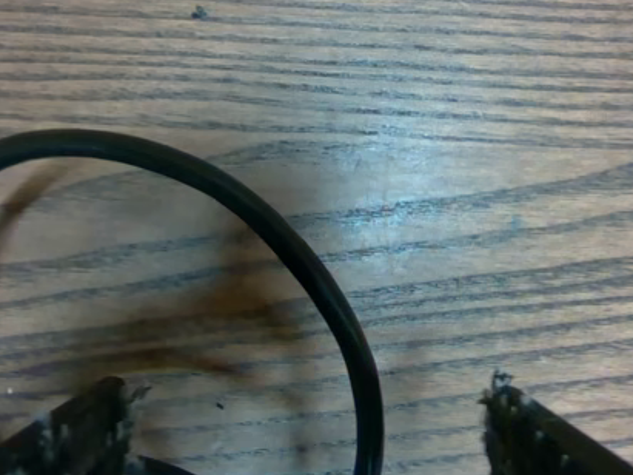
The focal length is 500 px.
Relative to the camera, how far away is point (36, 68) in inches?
4.89

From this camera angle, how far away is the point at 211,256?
0.127m

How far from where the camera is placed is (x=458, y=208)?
131 millimetres

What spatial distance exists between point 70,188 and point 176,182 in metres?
0.026

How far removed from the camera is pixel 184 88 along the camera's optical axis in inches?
4.97

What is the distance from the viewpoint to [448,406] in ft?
0.428

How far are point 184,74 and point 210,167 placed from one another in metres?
0.025

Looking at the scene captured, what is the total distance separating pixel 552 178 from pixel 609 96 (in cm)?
2.7

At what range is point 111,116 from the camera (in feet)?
0.411

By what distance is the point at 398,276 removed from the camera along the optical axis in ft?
0.425

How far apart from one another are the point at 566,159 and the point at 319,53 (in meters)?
0.071

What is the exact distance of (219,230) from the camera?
0.416 ft

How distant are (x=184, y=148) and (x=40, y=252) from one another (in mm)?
44

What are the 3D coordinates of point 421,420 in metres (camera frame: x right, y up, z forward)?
(0.027, -0.047, 0.130)

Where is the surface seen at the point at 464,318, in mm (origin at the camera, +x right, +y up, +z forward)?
(39, -21, 131)

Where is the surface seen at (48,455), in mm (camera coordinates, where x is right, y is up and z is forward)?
(-37, -30, 69)

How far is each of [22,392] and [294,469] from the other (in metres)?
0.071

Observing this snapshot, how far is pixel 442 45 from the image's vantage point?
0.130 metres
